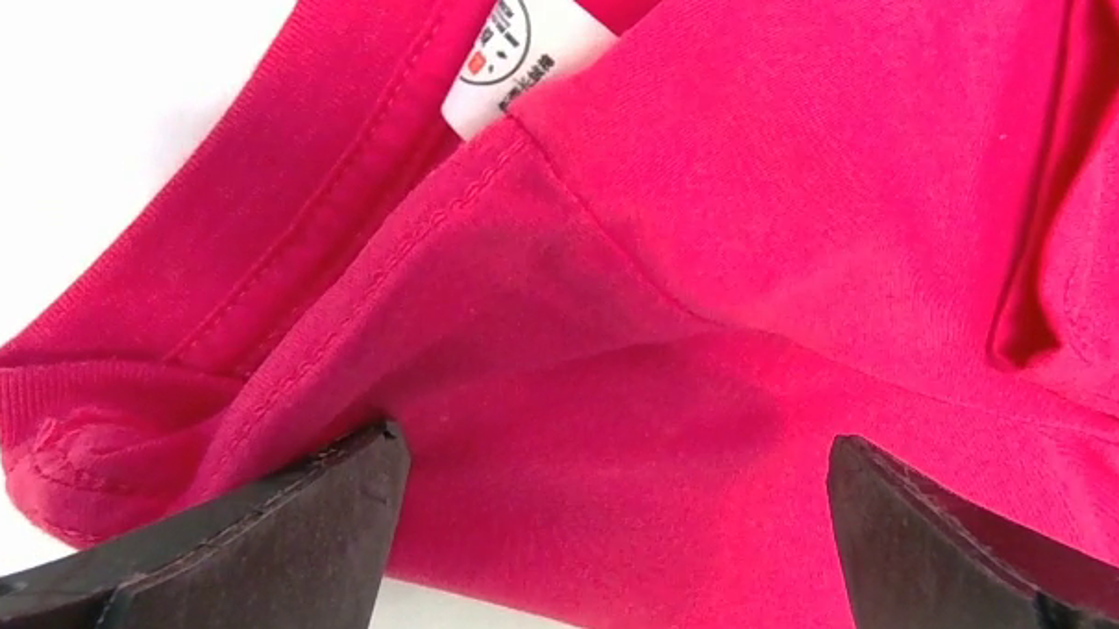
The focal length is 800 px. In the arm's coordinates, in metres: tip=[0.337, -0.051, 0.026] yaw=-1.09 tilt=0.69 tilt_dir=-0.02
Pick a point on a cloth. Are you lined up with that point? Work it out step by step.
Cloth: pixel (1047, 217)
Spot straight below the gripper: (583, 418)
Gap right in the picture ≈ 0.109 m
Gap up in the picture ≈ 0.038 m
Picture right, in the arm's axes = (cos(yaw), sin(yaw)) = (cos(-1.09), sin(-1.09)) = (0.462, -0.887)
Picture up, in the arm's axes = (-sin(yaw), cos(yaw)) = (0.887, 0.462)
Move = gap right × picture right + gap up × picture up = 0.109 × (0.462, -0.887) + 0.038 × (0.887, 0.462) = (0.084, -0.079) m
Target = tip + move = (0.337, -0.051) + (0.084, -0.079) = (0.421, -0.130) m
Distance to move = √(0.084² + (-0.079)²) = 0.115 m
Lined up (within 0.02 m)? 0.115 ≥ 0.02, so no
